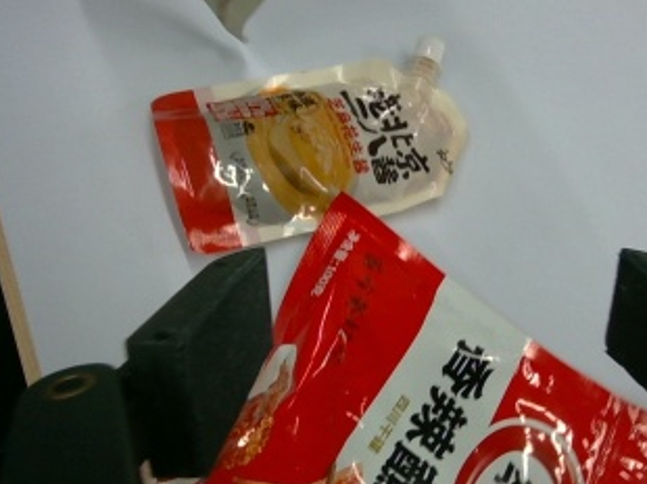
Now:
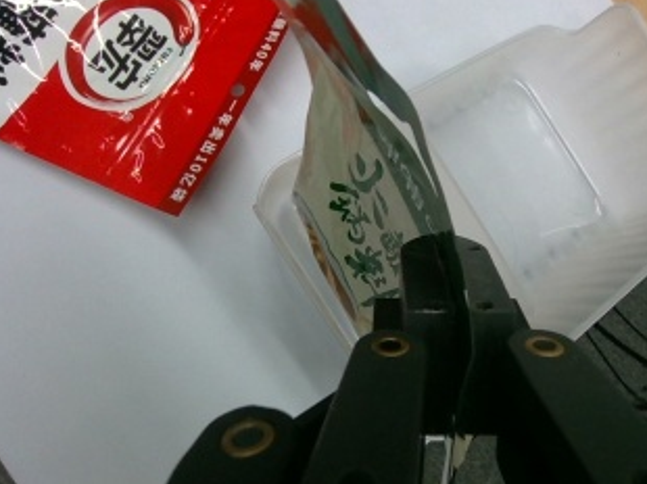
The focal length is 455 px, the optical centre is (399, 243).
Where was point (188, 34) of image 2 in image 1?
out of view
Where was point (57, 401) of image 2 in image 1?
out of view
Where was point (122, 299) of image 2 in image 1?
out of view
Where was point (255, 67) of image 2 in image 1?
out of view
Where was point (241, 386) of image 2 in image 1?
out of view
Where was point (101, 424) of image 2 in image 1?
out of view
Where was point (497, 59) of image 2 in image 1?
out of view
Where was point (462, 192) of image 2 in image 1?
out of view
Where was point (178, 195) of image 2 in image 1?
out of view
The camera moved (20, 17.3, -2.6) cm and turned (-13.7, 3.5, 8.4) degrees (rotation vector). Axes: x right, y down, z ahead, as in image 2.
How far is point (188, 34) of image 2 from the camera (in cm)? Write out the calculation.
Match in image 1: out of view, so can't triangulate
Estimated depth ≈ 25.9 cm
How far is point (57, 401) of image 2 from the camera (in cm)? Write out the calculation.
Match in image 1: out of view, so can't triangulate
Estimated depth ≈ 22.0 cm
